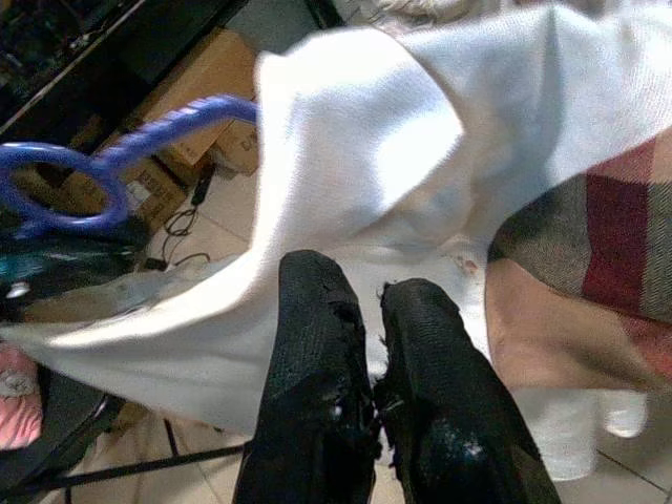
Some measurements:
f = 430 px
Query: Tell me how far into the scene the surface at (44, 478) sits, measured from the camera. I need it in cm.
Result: about 81.6 centimeters
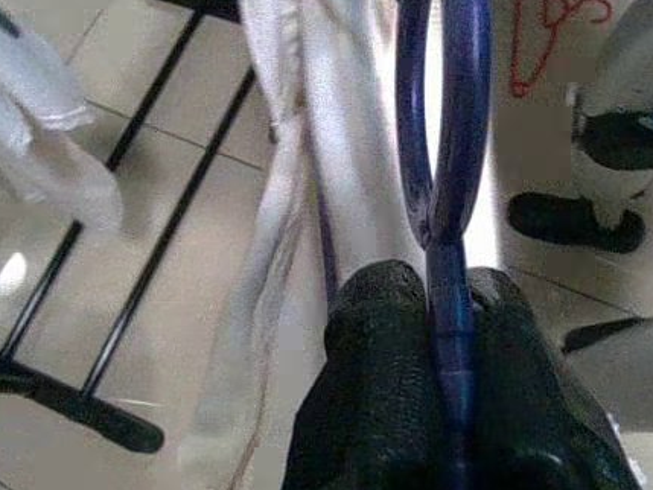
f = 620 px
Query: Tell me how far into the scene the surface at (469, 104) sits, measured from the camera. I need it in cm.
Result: about 6.8 centimeters
